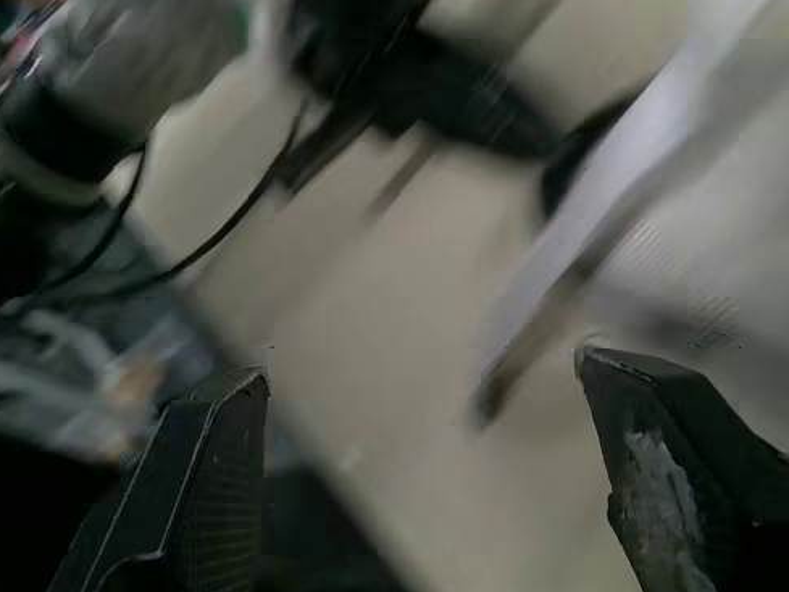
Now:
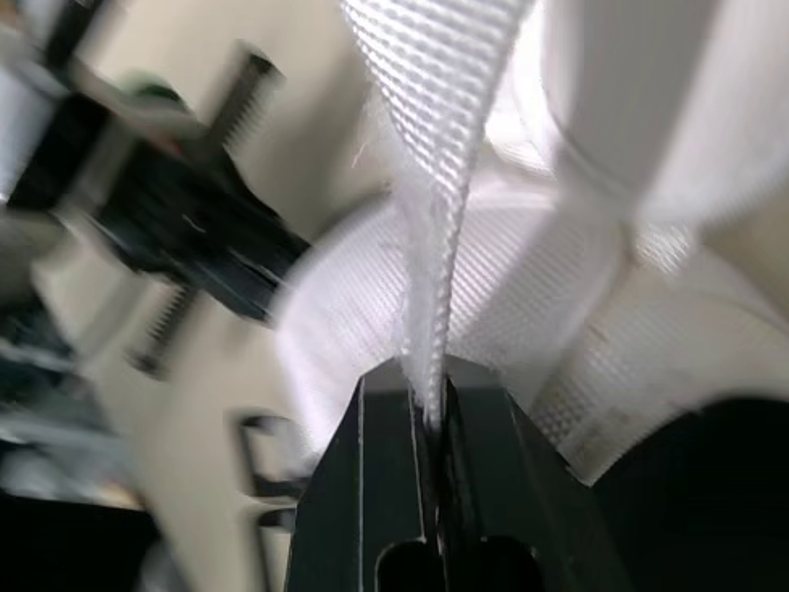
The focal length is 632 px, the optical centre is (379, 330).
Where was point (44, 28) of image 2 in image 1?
out of view
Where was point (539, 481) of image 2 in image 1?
on the gripper
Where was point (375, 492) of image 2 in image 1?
on the gripper
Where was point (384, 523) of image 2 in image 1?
on the gripper
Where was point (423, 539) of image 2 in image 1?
on the gripper
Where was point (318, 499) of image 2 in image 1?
on the gripper
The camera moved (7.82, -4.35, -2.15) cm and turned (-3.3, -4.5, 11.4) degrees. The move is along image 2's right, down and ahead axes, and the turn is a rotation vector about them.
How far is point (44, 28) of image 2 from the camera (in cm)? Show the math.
Same point in image 1: out of view, so can't triangulate
Estimated depth ≈ 16.9 cm
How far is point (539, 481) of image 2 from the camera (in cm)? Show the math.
Same point in image 1: it moves with the camera, so can't triangulate
Estimated depth ≈ 6.8 cm
